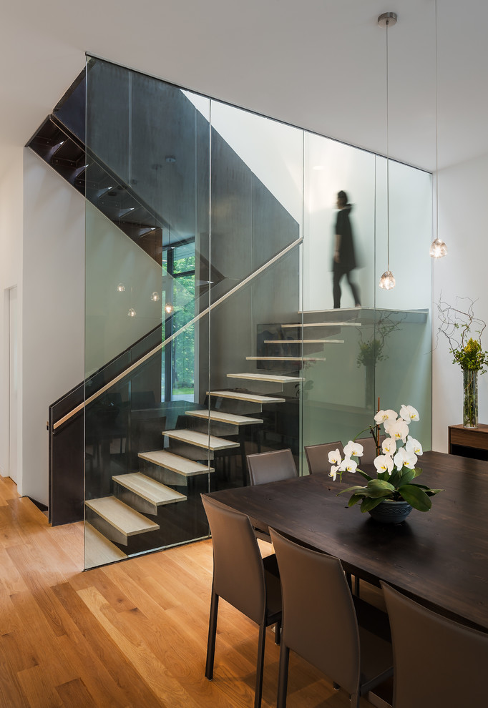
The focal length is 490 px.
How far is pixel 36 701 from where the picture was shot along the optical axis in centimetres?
205

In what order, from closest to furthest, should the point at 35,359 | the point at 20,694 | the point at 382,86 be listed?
the point at 20,694, the point at 382,86, the point at 35,359

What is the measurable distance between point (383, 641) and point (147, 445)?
2.18 metres

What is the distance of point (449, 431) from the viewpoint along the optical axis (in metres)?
4.77

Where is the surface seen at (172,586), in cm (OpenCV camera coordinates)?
(-44, 144, 302)

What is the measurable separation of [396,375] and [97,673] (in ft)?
13.0

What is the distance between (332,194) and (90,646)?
4.01 meters

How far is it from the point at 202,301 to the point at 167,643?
2275mm

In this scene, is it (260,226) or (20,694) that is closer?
(20,694)

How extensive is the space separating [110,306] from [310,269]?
1.94 metres

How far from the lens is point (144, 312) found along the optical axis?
11.4ft

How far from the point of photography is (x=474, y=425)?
4.64 meters

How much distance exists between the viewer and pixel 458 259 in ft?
17.0

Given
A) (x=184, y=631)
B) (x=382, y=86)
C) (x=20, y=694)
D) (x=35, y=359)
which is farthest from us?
(x=35, y=359)

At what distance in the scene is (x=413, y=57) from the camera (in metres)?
3.19

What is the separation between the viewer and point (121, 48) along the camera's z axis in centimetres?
311

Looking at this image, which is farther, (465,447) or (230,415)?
(465,447)

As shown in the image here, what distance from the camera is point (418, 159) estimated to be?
5070mm

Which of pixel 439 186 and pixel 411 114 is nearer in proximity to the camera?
pixel 411 114

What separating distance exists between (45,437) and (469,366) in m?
4.14

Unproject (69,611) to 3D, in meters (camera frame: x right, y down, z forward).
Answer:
(-0.98, 1.44, 2.75)

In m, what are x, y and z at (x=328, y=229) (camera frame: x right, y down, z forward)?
(0.79, -1.16, 4.59)

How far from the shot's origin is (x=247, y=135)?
402 centimetres
